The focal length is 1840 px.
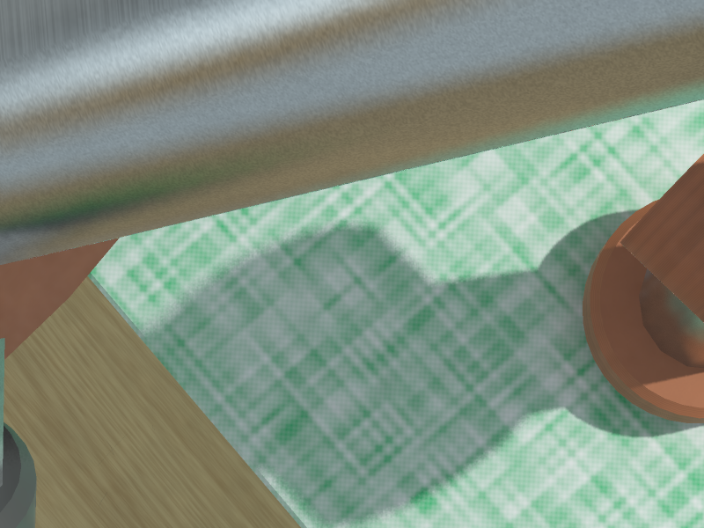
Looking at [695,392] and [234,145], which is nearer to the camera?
[234,145]

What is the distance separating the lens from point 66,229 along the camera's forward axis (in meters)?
0.28

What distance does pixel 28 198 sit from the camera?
275mm

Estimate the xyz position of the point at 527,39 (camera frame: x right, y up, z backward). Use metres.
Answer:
(0.022, 0.028, -0.226)

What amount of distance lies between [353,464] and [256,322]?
7.6 centimetres

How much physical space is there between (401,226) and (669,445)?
153 millimetres

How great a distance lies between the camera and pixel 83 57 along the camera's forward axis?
0.26 metres

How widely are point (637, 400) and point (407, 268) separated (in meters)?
0.12

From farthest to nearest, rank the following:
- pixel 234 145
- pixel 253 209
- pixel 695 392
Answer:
pixel 253 209
pixel 695 392
pixel 234 145

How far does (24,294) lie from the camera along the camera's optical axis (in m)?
0.33

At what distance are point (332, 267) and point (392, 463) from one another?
91 millimetres

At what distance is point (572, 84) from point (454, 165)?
23.58 inches

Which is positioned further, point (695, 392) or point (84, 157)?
point (695, 392)

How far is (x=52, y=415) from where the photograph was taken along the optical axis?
1.66 metres

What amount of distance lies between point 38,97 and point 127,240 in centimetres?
56.5

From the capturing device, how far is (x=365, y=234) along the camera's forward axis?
824mm

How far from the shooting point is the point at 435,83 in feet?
0.77

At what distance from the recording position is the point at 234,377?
813 mm

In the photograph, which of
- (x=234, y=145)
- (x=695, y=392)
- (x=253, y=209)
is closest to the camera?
(x=234, y=145)

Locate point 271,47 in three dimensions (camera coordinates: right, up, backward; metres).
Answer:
(-0.011, 0.028, -0.241)

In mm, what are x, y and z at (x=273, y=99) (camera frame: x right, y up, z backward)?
(-11, 22, -246)

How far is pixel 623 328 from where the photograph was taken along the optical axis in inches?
30.74

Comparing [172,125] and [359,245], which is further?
[359,245]
